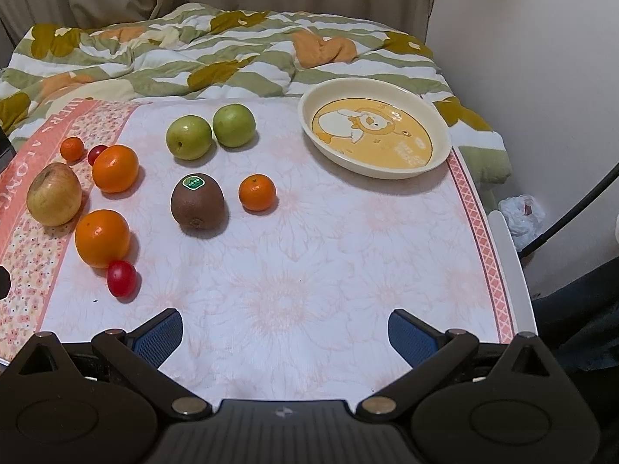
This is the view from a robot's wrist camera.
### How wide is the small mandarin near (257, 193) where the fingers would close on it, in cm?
3.7 cm.

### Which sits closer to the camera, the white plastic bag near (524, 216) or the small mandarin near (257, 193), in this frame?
The small mandarin.

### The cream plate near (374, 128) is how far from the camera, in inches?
16.2 in.

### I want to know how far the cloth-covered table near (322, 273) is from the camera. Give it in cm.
29.8 cm.

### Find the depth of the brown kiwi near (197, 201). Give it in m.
0.293 m.

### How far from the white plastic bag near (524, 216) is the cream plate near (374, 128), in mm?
575 mm.

